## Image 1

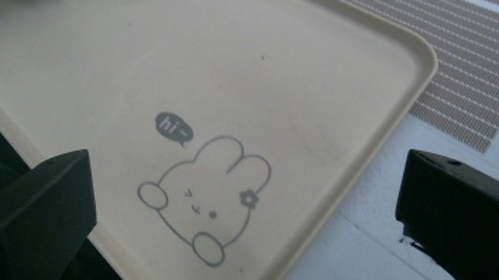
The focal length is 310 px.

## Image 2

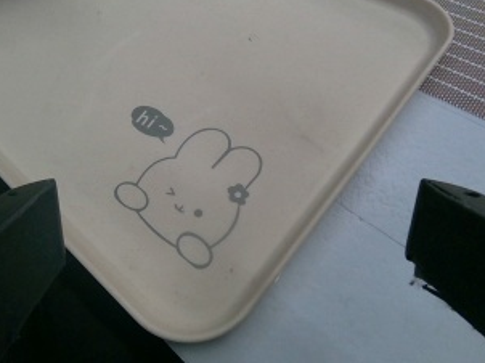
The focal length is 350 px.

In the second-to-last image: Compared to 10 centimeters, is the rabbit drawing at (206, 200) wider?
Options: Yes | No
No
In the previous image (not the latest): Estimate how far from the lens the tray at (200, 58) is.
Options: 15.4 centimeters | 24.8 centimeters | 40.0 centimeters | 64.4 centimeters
24.8 centimeters
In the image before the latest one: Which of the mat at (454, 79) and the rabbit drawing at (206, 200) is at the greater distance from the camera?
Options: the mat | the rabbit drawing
the mat
